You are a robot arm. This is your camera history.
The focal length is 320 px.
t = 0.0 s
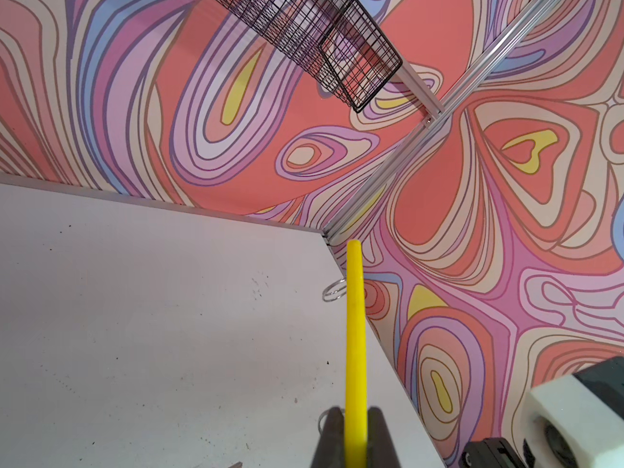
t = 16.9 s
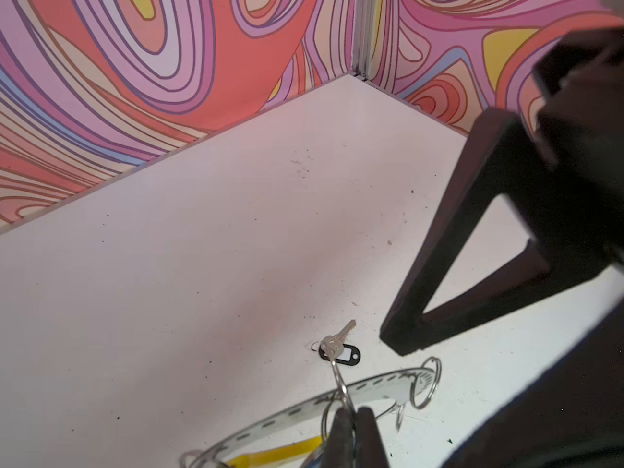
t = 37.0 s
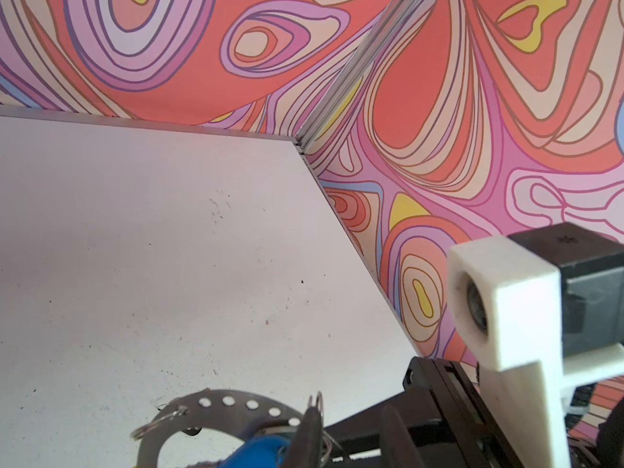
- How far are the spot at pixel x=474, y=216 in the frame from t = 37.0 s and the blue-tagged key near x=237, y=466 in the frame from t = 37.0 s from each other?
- Roughly 26.1 inches.
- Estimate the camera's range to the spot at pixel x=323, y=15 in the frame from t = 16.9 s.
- Roughly 27.7 inches.
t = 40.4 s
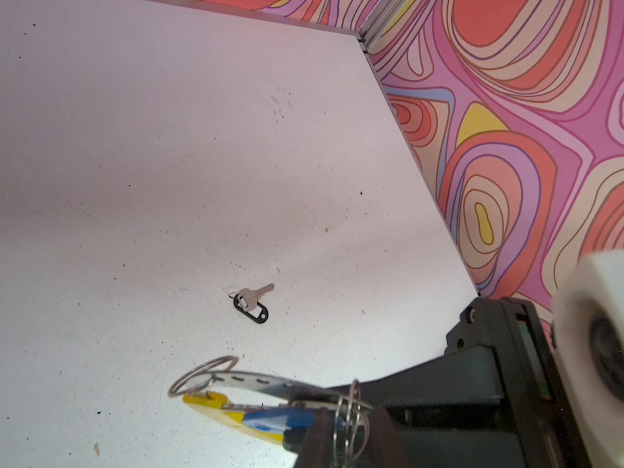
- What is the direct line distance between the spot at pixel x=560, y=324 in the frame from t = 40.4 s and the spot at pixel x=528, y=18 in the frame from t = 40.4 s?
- Roughly 27.4 inches.
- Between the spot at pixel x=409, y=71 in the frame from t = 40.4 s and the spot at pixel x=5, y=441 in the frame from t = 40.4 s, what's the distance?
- Roughly 33.6 inches.
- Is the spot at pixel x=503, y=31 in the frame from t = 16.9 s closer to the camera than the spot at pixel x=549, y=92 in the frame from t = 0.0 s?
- Yep.
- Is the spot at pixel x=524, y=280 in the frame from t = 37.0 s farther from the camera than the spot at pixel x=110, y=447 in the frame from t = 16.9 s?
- Nope.
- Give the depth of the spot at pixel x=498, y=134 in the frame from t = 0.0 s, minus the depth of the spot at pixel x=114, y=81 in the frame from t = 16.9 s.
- 7.1 inches.
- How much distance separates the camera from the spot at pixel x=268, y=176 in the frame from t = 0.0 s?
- Roughly 29.9 inches.
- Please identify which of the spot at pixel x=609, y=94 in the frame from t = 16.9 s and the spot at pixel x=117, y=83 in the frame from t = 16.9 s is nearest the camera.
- The spot at pixel x=609, y=94 in the frame from t = 16.9 s.
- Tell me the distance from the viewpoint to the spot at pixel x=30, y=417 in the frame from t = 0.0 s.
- Roughly 13.9 inches.
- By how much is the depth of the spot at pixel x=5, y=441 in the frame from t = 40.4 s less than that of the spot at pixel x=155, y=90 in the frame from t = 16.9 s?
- 11.2 inches.
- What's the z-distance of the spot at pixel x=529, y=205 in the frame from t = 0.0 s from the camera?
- Roughly 25.6 inches.
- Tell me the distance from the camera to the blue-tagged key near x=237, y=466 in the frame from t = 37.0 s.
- Roughly 4.5 inches.
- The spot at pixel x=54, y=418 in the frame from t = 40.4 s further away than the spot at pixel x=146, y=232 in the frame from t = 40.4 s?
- Nope.
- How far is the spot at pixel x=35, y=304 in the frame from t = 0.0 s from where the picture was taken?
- Roughly 16.5 inches.
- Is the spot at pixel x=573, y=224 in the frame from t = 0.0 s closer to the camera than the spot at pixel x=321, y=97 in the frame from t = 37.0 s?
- Yep.
